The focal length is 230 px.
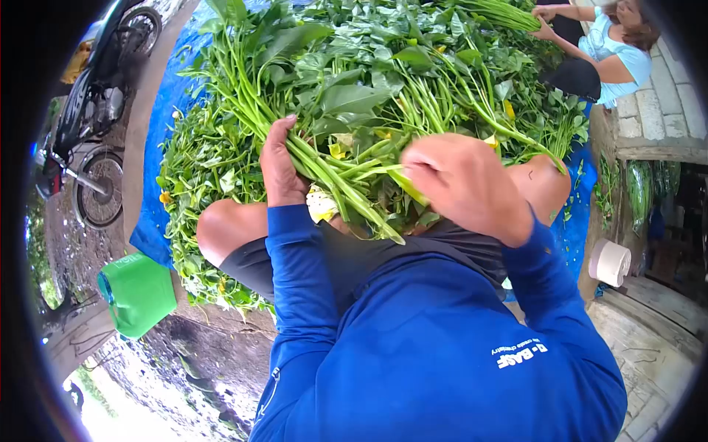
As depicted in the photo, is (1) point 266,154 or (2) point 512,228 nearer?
(2) point 512,228

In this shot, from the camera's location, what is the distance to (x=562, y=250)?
0.83m

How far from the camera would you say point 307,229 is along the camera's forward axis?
338 millimetres

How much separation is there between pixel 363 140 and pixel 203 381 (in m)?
2.07

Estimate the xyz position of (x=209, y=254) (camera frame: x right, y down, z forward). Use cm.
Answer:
(-28.3, 4.6, 31.1)

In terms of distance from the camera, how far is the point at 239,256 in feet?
1.06

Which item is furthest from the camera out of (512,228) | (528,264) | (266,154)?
(266,154)

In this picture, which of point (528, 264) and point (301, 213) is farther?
point (301, 213)

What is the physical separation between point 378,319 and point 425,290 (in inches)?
2.92

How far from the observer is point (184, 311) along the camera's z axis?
75.8 centimetres

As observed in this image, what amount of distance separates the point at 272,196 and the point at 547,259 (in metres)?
0.37

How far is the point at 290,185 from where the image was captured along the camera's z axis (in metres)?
0.32

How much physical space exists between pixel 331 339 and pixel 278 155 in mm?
291

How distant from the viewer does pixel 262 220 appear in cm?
31.8

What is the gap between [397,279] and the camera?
32.5 cm

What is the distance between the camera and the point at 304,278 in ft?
1.07

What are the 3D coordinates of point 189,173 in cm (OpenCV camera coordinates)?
(-55.6, -16.2, 49.5)

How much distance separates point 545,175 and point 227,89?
2.006 feet

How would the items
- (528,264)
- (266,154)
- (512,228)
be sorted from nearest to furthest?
(512,228) → (528,264) → (266,154)

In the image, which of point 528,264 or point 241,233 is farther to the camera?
point 241,233

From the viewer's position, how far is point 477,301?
0.27 metres

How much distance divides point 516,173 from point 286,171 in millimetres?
423

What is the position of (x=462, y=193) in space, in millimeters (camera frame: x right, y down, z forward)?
(80, -32, 195)
